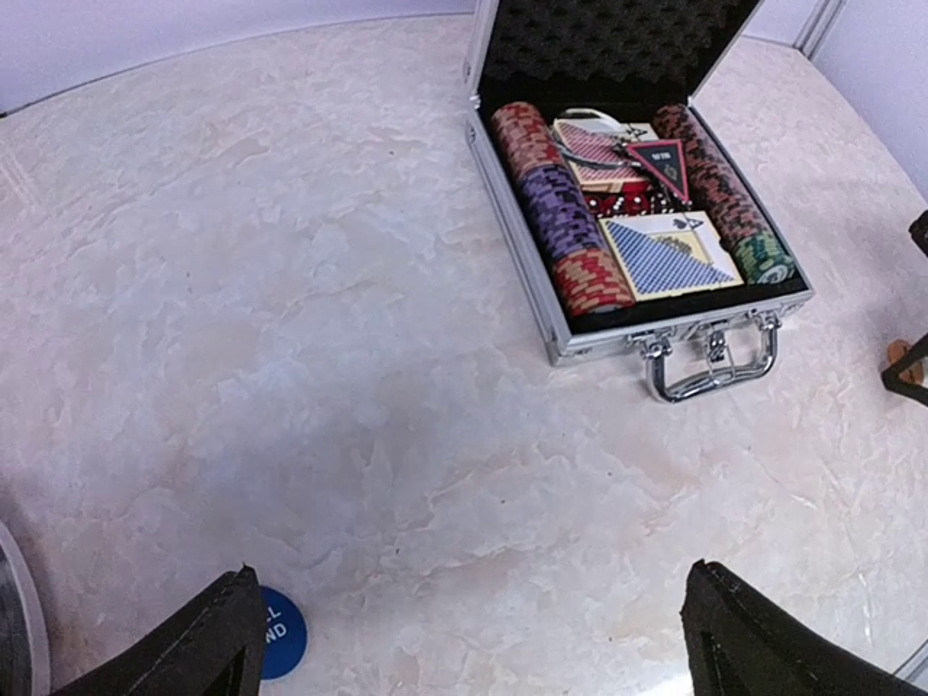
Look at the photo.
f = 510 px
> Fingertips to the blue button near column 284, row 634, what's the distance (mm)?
173mm
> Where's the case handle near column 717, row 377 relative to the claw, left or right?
right
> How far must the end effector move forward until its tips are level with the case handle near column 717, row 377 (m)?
0.189m
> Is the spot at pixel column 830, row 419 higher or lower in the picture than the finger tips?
higher
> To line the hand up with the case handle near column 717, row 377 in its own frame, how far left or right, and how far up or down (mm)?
right by 154mm and down by 56mm
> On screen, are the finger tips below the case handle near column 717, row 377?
yes
